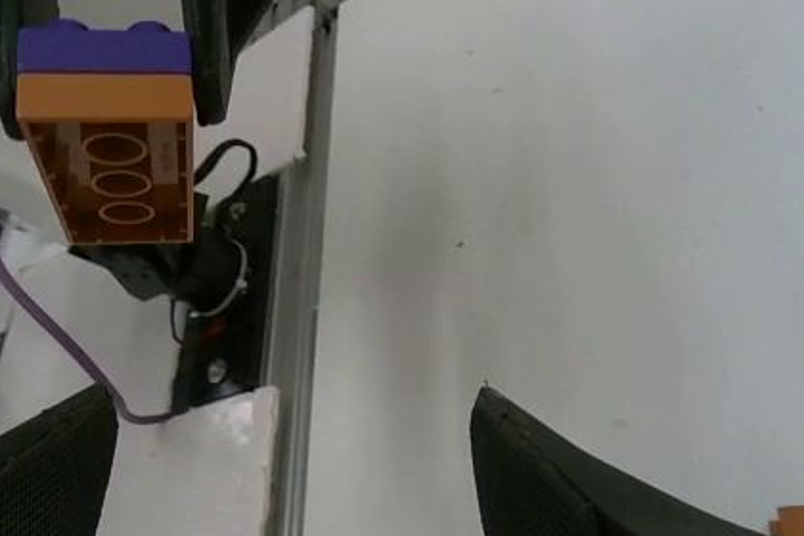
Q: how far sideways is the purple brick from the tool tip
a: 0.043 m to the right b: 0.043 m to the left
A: b
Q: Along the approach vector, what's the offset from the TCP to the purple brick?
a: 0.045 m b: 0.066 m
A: a
